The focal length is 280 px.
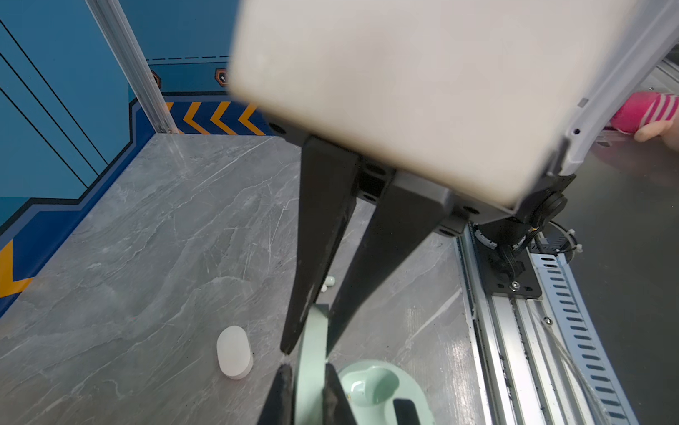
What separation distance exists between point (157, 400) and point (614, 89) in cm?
56.6

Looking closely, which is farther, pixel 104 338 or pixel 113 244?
pixel 113 244

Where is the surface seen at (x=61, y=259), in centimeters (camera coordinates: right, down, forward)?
(-50.5, 8.0, 44.8)

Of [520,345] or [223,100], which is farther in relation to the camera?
[223,100]

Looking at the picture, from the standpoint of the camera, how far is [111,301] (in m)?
0.401

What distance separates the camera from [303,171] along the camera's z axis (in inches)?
3.64

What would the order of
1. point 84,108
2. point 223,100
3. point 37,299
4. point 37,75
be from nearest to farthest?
point 37,299, point 37,75, point 84,108, point 223,100

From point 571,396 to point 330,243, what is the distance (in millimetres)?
403

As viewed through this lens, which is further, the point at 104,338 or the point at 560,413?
the point at 104,338

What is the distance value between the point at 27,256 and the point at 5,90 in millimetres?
266

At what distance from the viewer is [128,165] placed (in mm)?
623

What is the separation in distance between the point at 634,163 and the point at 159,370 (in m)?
0.860

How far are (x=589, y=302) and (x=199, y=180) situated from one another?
68.0 centimetres

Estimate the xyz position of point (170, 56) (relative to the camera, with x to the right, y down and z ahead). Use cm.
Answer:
(-40.4, -34.5, 63.1)

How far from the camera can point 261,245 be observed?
0.471 metres

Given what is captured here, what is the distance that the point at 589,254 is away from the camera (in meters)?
0.465

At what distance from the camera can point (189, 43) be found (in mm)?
609

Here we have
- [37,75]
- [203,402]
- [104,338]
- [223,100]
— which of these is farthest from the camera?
[223,100]

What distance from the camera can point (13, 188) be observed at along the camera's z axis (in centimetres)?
41.4

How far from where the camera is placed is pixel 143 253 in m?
0.458

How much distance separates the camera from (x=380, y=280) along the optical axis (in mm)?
98

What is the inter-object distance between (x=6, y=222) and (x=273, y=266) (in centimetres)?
45.8

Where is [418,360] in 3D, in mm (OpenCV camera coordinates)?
(96, 174, 362)
